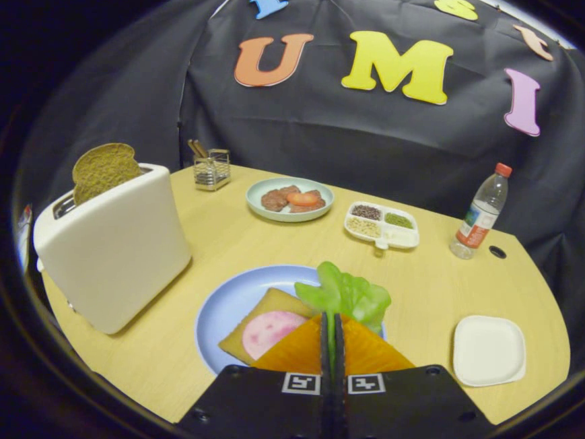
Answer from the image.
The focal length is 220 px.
Q1. Is the wooden table at (226,244) nearer than 100 mm to the camera or not?
A1. No.

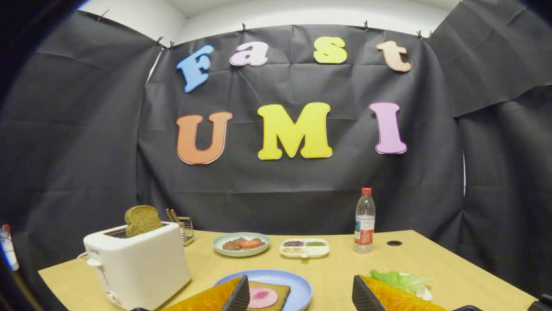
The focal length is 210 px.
Q2. Is the blue plate at (301,289) nearer than 200 mm to the camera or not?
A2. No.

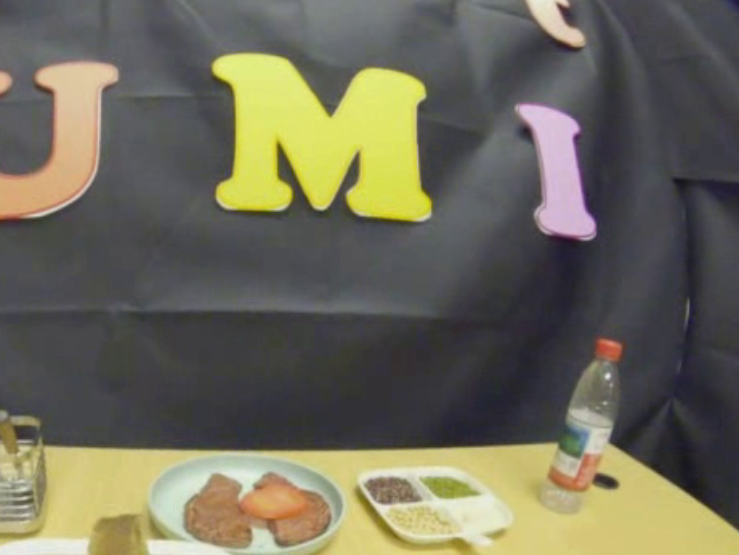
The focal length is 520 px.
Q3. Is the point at (85,191) nearer than 290 mm to the camera or not?
A3. No.

